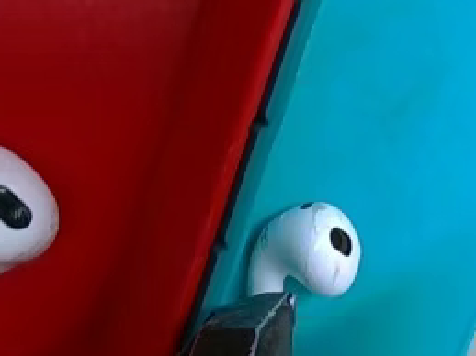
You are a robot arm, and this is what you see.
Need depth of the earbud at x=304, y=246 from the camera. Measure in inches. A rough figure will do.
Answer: It's roughly 4 in from the lens.
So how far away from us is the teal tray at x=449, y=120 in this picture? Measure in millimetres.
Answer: Around 130 mm.
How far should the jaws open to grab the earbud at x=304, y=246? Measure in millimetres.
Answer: roughly 17 mm
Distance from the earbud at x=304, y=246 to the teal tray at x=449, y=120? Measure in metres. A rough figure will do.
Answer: 0.04 m or so.
